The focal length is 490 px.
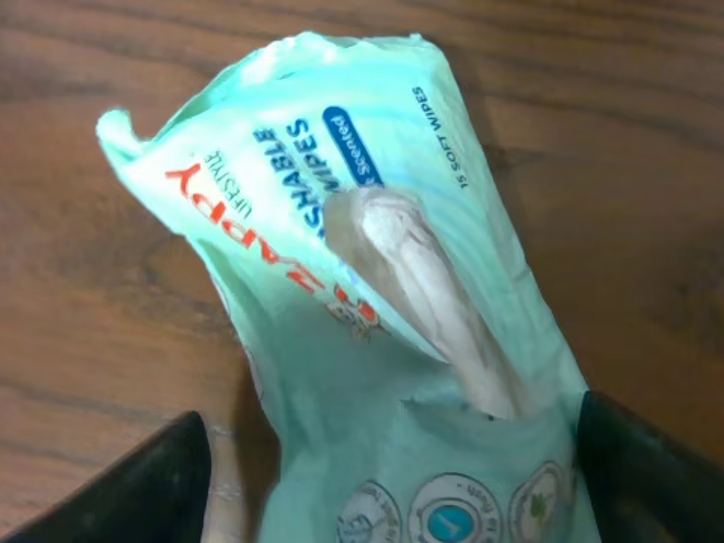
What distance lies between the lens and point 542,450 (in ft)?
0.272

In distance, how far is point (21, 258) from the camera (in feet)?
0.381

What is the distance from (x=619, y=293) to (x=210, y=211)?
0.289 feet

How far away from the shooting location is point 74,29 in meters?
0.126

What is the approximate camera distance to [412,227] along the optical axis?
0.077 m

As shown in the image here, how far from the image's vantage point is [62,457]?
0.108 m

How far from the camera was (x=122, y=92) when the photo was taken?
4.83 inches

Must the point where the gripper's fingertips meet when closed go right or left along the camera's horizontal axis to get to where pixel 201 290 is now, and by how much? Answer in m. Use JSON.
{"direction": "left", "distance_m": 0.040}

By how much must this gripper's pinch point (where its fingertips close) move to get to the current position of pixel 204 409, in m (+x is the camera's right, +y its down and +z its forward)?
(-0.038, -0.004, 0.013)

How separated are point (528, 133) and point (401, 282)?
0.062 meters

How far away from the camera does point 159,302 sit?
113 millimetres

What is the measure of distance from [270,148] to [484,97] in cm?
6.1

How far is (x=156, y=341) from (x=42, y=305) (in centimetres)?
2.8

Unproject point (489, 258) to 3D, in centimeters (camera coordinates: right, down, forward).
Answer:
(2.3, -0.2, 8.7)

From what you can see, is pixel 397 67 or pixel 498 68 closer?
pixel 397 67

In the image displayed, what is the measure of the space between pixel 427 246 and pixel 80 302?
84mm

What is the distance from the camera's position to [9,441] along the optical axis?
0.109 metres

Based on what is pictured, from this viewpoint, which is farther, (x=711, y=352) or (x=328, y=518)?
(x=711, y=352)

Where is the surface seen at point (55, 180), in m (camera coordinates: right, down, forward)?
(-0.073, -0.022, 0.119)

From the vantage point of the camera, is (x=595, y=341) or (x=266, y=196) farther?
(x=595, y=341)

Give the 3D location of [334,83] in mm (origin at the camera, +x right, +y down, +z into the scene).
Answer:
(-5, -33, 85)

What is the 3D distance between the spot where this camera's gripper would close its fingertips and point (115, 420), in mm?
59

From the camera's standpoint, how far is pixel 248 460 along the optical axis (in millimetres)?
85

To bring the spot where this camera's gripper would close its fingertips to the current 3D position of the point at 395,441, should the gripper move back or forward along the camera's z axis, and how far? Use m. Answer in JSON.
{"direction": "back", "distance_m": 0.018}

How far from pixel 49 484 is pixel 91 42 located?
0.346 feet
